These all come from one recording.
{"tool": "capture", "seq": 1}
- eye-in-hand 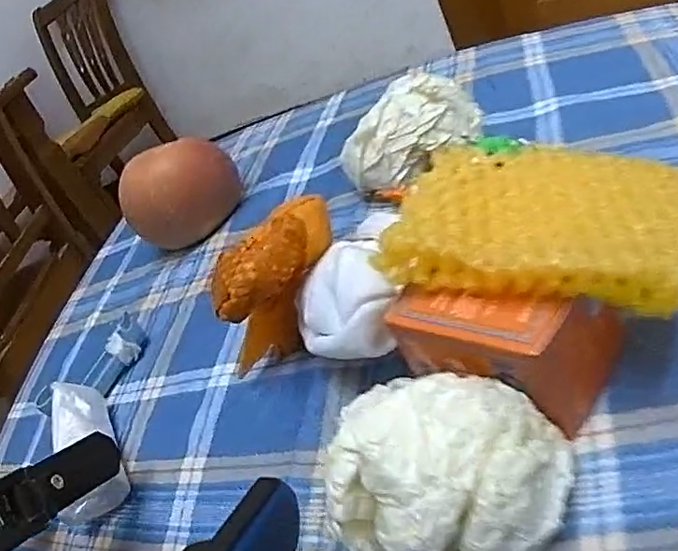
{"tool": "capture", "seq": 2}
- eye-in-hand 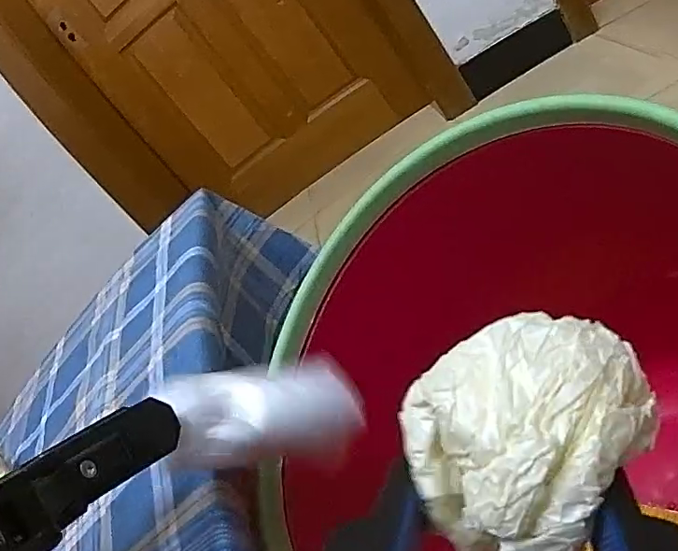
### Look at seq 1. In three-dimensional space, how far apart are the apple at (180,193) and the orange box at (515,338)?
252 millimeters

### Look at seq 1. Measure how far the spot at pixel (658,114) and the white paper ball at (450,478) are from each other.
211 millimeters

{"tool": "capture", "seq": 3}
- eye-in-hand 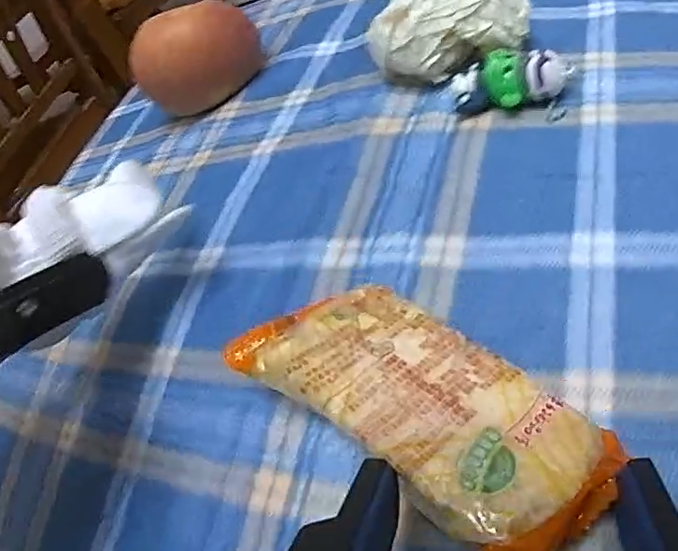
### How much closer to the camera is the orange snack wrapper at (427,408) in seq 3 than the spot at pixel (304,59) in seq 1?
1542 millimeters

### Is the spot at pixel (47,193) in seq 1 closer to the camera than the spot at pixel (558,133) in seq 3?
no

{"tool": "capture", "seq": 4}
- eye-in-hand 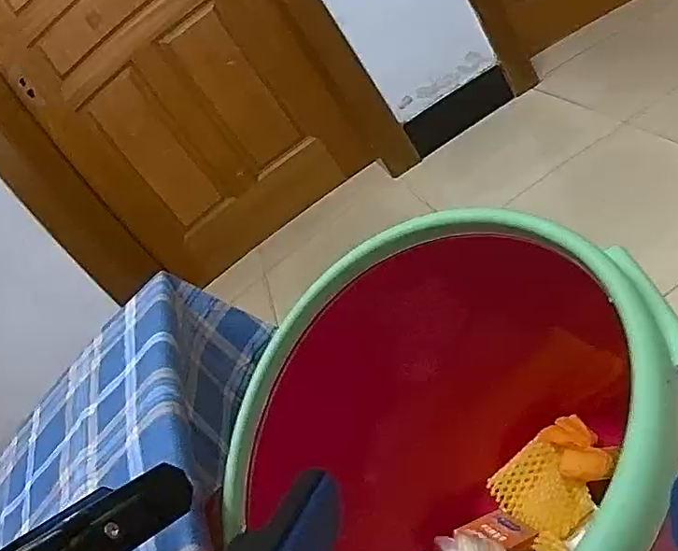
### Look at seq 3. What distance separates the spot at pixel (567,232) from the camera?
164 millimeters

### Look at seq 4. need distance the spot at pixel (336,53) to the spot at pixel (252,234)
670 millimeters

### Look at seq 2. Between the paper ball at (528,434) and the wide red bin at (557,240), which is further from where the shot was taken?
the wide red bin

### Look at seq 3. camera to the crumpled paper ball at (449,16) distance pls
212 millimeters

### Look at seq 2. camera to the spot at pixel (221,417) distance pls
192 millimeters

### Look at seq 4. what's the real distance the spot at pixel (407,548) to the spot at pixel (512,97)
1552 millimeters

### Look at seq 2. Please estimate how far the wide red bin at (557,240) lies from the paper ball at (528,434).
218 millimeters

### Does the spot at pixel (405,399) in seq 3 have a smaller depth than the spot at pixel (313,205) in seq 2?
yes

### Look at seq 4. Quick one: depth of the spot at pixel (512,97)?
1652 millimeters

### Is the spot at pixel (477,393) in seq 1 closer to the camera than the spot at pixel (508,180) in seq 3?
yes

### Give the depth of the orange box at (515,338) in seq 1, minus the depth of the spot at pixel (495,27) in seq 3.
-83 millimeters

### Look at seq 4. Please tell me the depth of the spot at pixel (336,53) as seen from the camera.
1492 millimeters

